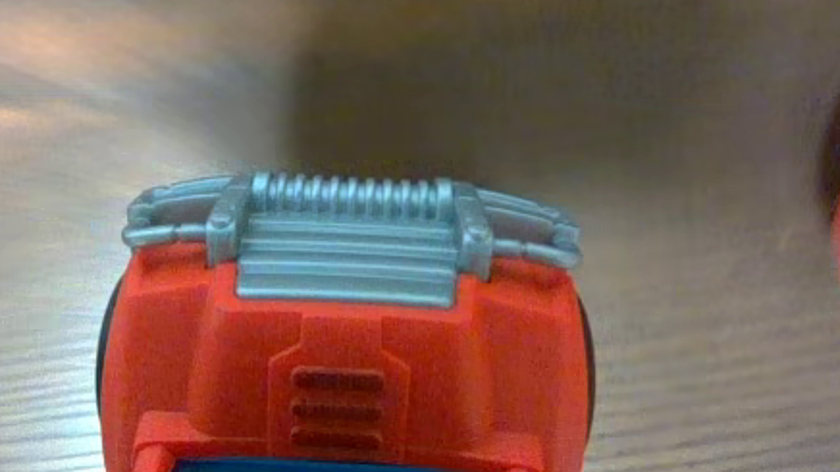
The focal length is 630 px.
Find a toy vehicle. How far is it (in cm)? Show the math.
Position in the image: (347, 372)
Edge pixels: (101, 419), (588, 419)
Size in pixels = 588 - 101 = 487 px
Actual size ≈ 5.8 cm
Depth = focal length × actual size / size in pixels = 630 × 5.8 / 487 = 7.5 cm
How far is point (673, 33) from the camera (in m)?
0.135
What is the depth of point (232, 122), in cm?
14.6
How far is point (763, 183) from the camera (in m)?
0.144
